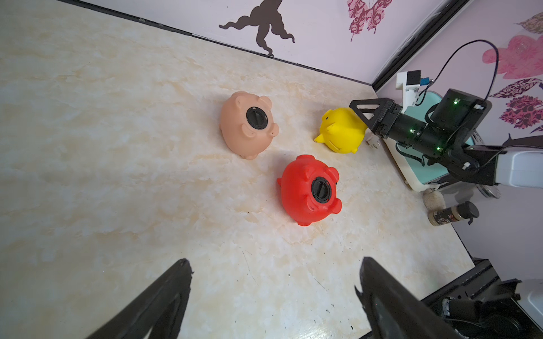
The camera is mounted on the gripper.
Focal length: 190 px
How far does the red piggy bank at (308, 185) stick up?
10.2 cm
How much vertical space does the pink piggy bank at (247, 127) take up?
10.1 cm
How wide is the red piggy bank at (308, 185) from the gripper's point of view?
11.3 cm
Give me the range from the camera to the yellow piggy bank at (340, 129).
44.9 cm
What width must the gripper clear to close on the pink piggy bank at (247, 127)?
10.0 cm
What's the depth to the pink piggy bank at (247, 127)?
32.9 cm
